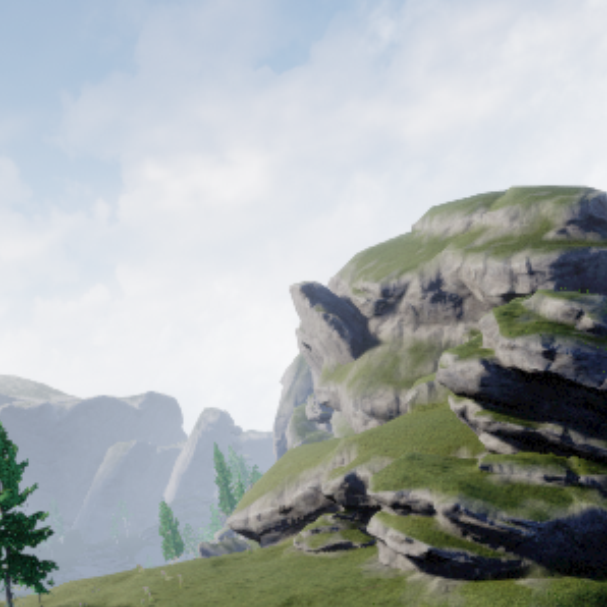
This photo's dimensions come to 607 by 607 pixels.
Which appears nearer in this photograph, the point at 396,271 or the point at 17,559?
the point at 17,559

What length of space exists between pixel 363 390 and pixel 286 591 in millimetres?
34254

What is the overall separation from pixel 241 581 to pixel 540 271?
3898 cm

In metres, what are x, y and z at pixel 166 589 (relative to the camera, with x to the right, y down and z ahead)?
(-9.85, 20.85, 43.98)

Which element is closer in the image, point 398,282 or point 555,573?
point 555,573

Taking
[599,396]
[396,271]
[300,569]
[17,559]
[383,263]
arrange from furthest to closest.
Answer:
1. [383,263]
2. [396,271]
3. [300,569]
4. [599,396]
5. [17,559]

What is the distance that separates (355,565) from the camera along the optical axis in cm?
4377

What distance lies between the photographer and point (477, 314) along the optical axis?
235 ft

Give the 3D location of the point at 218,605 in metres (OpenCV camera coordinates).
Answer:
(-5.33, 19.46, 39.32)

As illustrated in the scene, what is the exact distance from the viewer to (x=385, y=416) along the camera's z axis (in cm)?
6940

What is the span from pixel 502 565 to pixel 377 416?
32536 millimetres

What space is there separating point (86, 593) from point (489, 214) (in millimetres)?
56366

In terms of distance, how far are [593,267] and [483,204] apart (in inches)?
740

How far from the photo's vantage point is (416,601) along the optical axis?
36.6m

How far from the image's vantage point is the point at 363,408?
70.6m

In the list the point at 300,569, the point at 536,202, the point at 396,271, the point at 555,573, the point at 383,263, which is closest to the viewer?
the point at 555,573

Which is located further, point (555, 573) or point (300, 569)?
point (300, 569)

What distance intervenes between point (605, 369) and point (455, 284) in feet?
110

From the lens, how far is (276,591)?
40.4m

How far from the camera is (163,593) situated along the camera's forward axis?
43.0 metres

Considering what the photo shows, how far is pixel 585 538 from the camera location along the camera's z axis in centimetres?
3795

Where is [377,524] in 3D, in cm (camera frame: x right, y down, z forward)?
(464, 1460, 4273)

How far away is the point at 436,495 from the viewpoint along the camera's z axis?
41363mm
